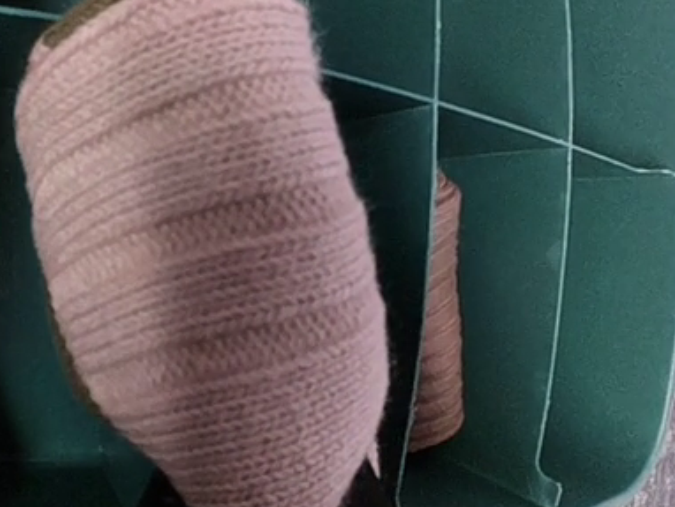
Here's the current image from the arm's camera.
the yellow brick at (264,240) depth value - Not visible
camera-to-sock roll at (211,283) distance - 61 mm
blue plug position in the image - No blue plug visible
